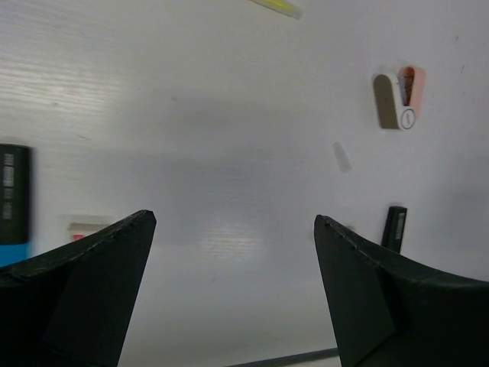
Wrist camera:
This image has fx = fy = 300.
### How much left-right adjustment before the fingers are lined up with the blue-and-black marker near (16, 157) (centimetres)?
Left by 15.8 cm.

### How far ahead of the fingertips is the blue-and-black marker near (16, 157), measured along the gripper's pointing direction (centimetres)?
6.7 cm.

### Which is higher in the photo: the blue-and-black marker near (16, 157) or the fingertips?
The blue-and-black marker near (16, 157).

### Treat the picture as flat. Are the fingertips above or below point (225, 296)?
Above.

